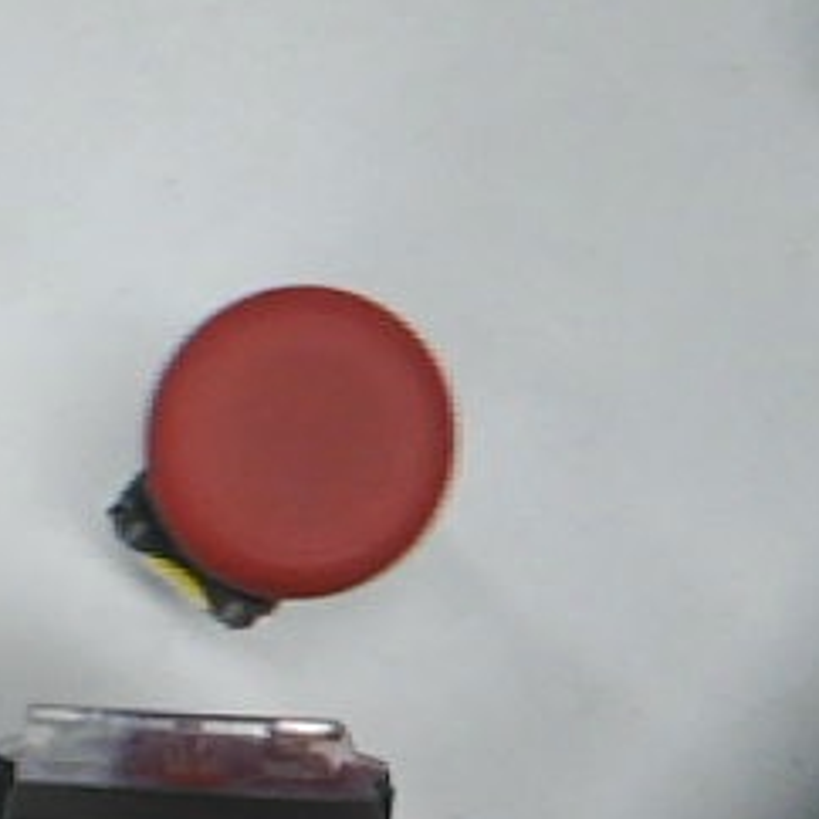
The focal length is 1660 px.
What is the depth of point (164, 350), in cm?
27.3
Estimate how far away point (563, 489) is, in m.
0.278
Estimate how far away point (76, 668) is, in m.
0.272
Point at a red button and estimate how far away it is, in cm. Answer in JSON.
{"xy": [299, 458], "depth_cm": 19.8}
